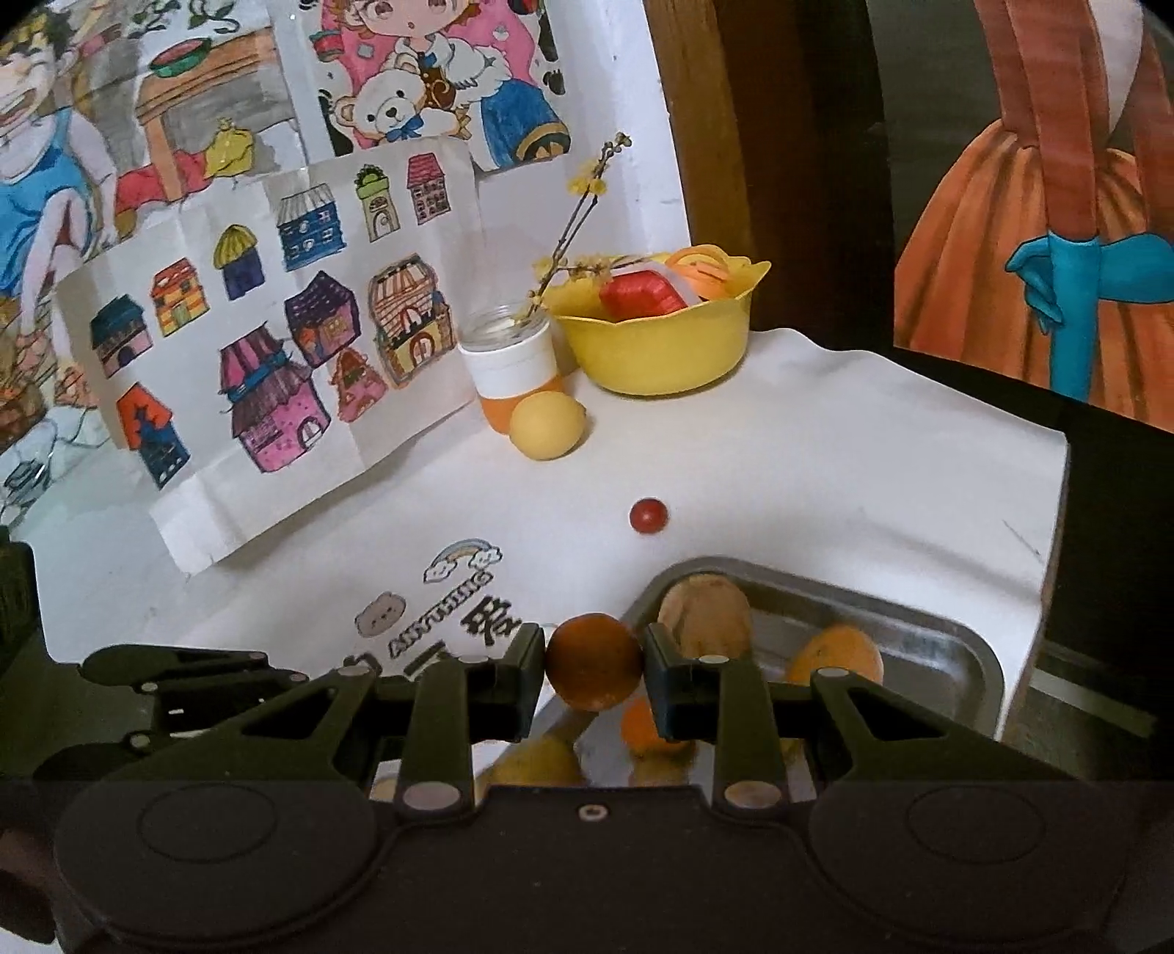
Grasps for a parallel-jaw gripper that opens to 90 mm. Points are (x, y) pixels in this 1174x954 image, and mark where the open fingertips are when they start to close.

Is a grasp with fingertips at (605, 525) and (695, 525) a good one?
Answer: Yes

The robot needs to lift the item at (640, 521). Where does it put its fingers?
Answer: [[621, 544], [676, 503]]

